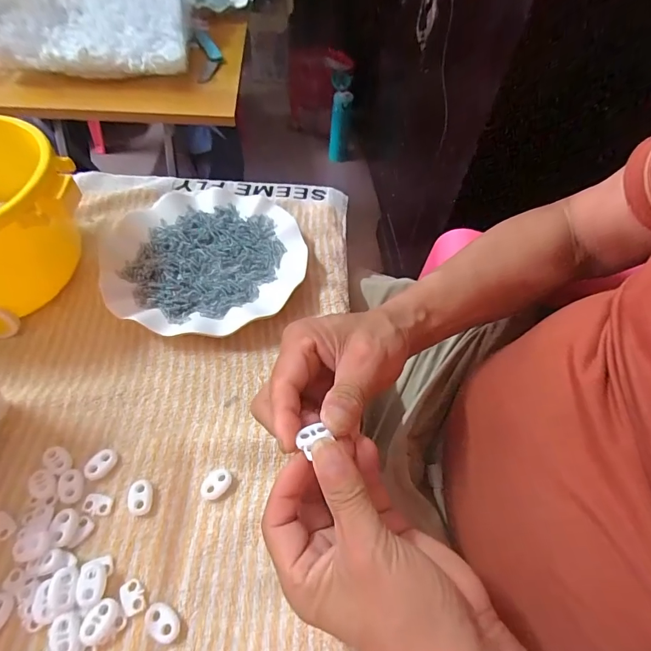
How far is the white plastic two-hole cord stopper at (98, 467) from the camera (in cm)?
28.1
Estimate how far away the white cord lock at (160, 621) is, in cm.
23.3
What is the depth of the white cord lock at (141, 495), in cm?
27.0
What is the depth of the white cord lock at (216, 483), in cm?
27.9
